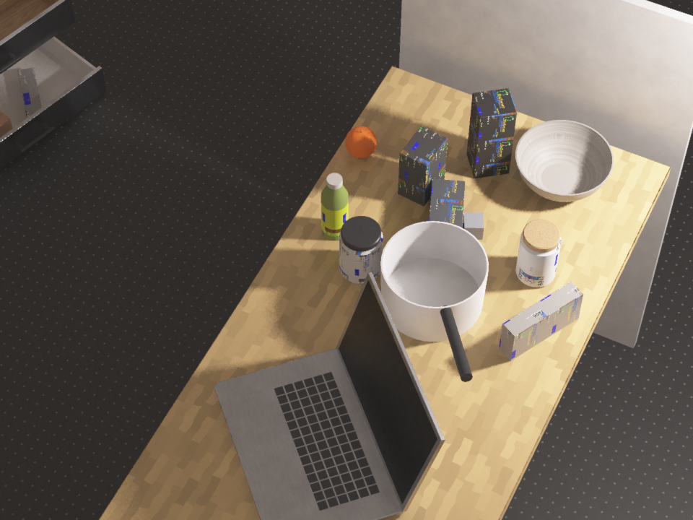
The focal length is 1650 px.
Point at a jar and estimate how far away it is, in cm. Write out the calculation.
Location: (538, 253)
Opposite edges: (533, 286), (544, 219)
Apparent size = √((544 − 533)² + (286 − 219)²) = 68 px
Physical size ≈ 13.5 cm
Distance from the camera = focal length × physical size / apparent size = 1650 × 13.5 / 68 = 327.6 cm
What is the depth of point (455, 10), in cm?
339.3
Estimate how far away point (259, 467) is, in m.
2.93
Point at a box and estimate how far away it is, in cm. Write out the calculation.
Location: (541, 321)
Opposite edges: (498, 347), (582, 294)
Apparent size = √((582 − 498)² + (347 − 294)²) = 99 px
Physical size ≈ 18.3 cm
Distance from the camera = focal length × physical size / apparent size = 1650 × 18.3 / 99 = 305.0 cm
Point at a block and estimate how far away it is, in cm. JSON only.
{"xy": [473, 224], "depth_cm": 321.8}
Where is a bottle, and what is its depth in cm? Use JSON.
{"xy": [333, 207], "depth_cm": 315.4}
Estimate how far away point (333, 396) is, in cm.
301.5
